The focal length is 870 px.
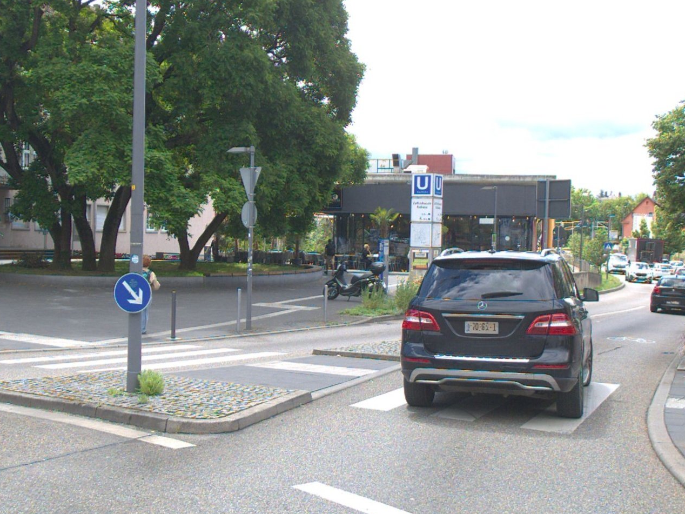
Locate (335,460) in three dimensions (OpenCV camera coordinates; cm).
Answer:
(-6, 157, 706)

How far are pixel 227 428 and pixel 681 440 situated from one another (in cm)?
419

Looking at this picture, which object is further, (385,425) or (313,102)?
(313,102)

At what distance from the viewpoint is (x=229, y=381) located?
458 inches

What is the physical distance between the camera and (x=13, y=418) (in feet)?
27.6

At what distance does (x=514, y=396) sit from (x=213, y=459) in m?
3.52

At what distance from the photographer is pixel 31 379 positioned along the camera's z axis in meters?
10.5

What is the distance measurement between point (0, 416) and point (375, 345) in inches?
347

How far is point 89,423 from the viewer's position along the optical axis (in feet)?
27.2

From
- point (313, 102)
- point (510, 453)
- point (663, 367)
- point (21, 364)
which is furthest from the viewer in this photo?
point (313, 102)

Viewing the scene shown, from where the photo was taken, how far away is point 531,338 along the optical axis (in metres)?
8.60

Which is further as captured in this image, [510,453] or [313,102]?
[313,102]

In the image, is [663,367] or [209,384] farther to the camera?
[663,367]

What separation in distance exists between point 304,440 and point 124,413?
2023 millimetres

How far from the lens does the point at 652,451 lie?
7.88m

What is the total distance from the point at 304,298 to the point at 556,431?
20129 millimetres

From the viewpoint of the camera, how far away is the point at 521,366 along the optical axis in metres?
8.57

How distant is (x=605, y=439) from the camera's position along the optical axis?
331 inches

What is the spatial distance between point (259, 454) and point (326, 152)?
2415cm

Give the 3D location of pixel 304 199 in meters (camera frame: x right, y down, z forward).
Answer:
(-1.30, -1.91, 30.26)

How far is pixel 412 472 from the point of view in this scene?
676 cm

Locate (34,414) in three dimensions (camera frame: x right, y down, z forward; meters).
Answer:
(-3.14, 1.53, 8.69)

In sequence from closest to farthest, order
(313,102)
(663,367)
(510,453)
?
(510,453) < (663,367) < (313,102)
